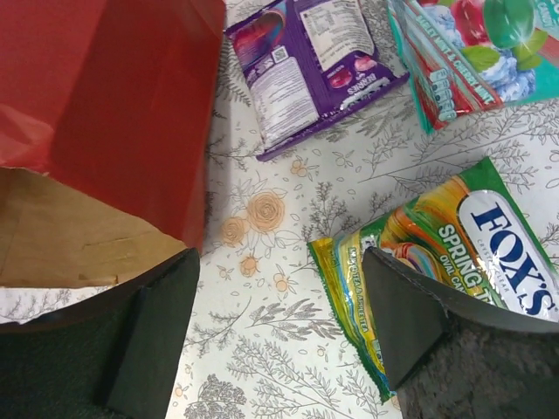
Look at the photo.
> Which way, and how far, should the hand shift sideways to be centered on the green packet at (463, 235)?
127 mm right.
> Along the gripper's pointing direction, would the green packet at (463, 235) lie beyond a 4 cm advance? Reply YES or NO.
YES.
